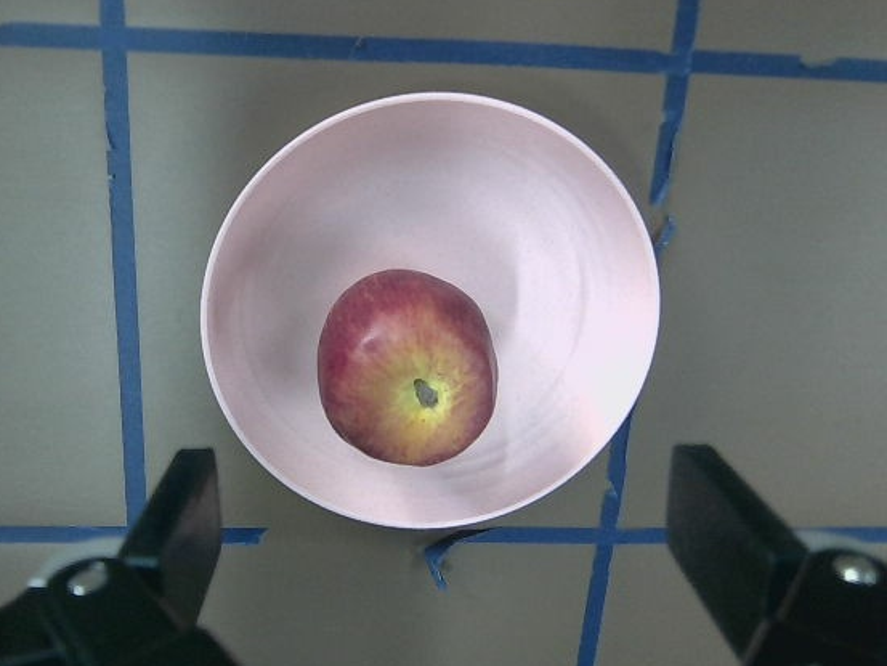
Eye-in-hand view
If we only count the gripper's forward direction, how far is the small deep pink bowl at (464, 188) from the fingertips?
About 18 cm.

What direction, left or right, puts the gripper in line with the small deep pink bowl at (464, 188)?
Right.

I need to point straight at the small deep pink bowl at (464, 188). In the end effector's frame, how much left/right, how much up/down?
2 cm right and 5 cm up.

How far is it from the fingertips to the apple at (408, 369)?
About 12 cm.

